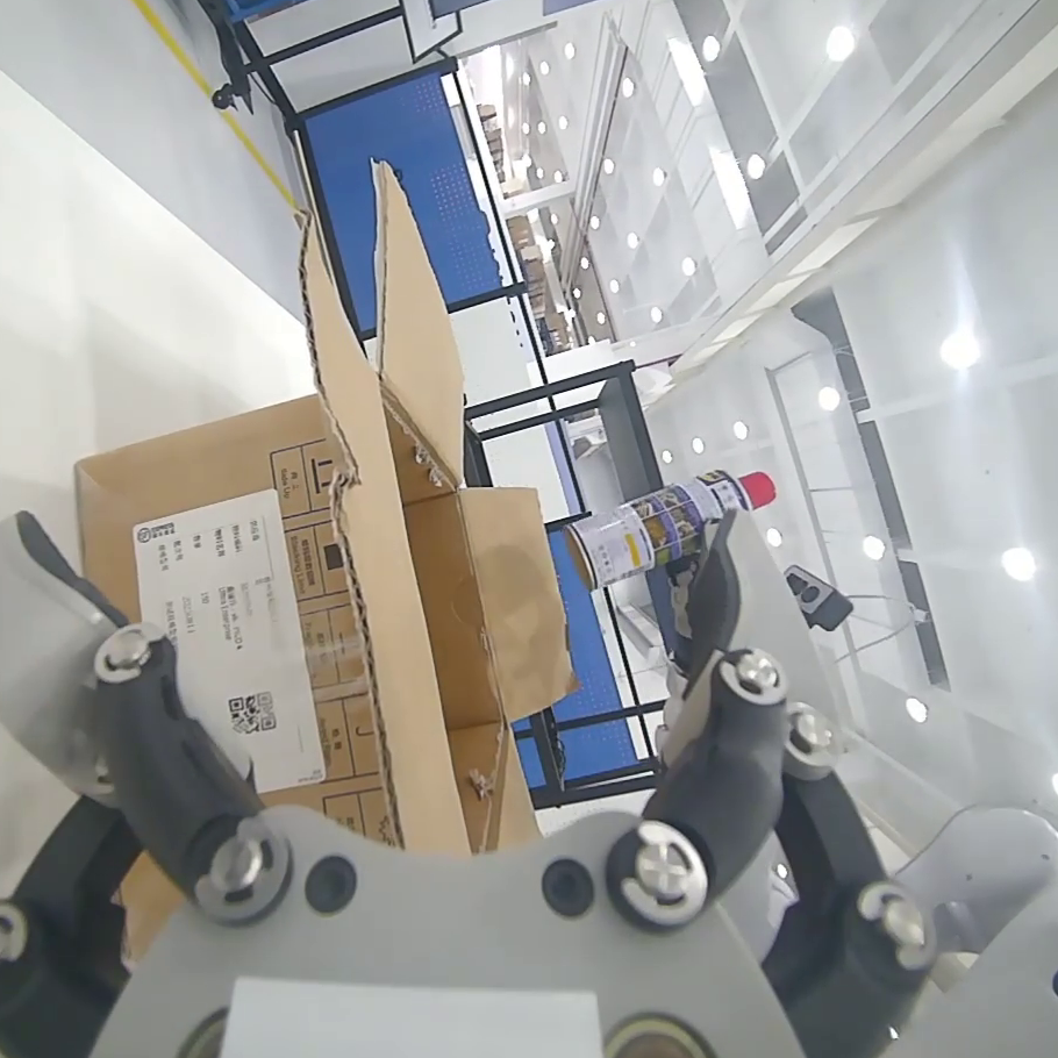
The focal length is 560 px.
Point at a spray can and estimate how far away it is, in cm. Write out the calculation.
Position in the image: (653, 531)
Edge pixels: (573, 558), (775, 487)
Size in pixels = sqrt((775 - 573)^2 + (558 - 487)^2) = 214 px
Real size ≈ 20.5 cm
Depth = focal length * real size / size in pixels = 560 * 20.5 / 214 = 53.6 cm
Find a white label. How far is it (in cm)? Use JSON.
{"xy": [297, 1038], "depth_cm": 4.8}
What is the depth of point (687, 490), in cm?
50.9
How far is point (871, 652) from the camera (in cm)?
505.4
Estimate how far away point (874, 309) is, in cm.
431.4
